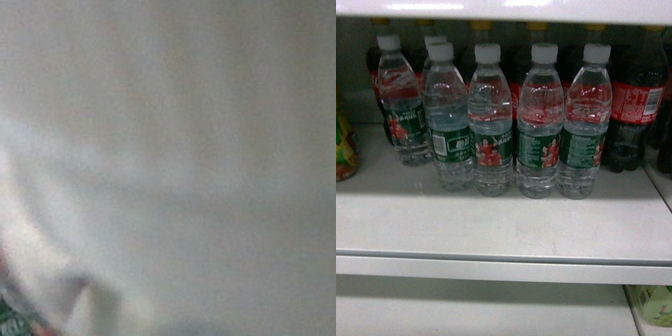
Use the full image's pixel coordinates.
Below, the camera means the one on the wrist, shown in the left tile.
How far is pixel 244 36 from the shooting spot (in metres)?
0.192

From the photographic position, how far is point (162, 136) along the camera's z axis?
0.705ft

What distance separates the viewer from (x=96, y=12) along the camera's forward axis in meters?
0.204

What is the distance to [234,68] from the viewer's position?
196 mm

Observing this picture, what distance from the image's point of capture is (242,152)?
0.668 ft

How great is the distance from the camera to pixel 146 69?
0.670 feet

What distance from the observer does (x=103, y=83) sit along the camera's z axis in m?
0.216

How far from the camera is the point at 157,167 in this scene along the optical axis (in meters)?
0.224

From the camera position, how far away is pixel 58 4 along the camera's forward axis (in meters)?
0.210
